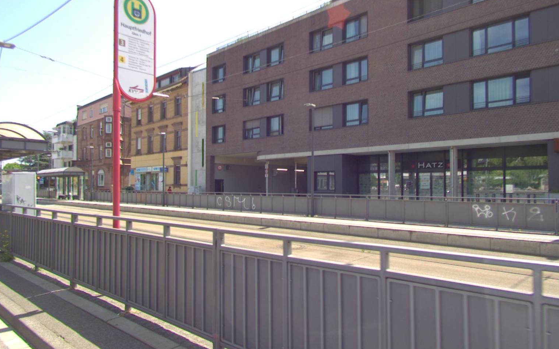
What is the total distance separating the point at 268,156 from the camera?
30.7 metres

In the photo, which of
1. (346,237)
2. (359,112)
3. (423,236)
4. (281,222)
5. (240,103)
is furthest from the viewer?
(240,103)

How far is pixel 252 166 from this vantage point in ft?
133

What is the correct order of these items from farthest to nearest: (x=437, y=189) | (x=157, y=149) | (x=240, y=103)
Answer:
(x=157, y=149)
(x=240, y=103)
(x=437, y=189)

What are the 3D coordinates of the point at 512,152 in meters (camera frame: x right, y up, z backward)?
(13.09, 1.21, -20.85)

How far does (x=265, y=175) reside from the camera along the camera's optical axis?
34.0m

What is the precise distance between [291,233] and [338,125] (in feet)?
49.7

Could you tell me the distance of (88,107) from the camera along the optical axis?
57.8 m

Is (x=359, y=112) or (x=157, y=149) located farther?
(x=157, y=149)

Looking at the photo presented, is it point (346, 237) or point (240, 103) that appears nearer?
point (346, 237)

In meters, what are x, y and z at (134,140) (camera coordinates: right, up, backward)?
(-19.01, 4.39, -47.38)

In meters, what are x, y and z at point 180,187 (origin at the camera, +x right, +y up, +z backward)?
(-10.89, -1.40, -39.79)

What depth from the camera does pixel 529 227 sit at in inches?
412

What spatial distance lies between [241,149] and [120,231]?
20566 millimetres

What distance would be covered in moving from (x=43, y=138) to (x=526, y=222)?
46.1 feet

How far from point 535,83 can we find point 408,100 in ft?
21.2

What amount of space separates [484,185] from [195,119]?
27541 millimetres

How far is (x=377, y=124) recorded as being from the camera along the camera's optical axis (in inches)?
948

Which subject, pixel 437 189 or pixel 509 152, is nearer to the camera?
pixel 509 152

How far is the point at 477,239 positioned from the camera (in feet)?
30.4

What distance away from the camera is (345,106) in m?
26.2

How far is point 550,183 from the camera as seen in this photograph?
18.0 metres

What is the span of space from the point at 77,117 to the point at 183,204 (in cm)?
4960
